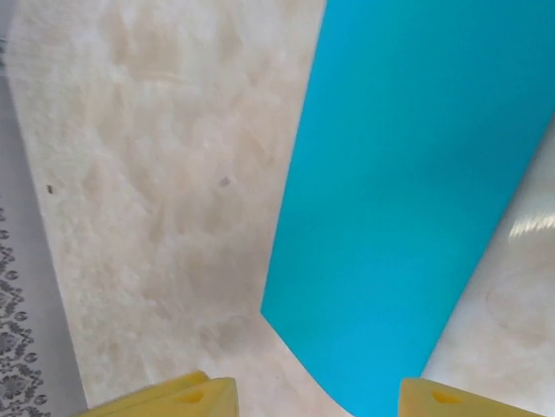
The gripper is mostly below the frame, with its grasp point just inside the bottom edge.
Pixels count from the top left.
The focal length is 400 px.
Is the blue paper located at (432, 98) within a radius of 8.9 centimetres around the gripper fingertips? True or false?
False
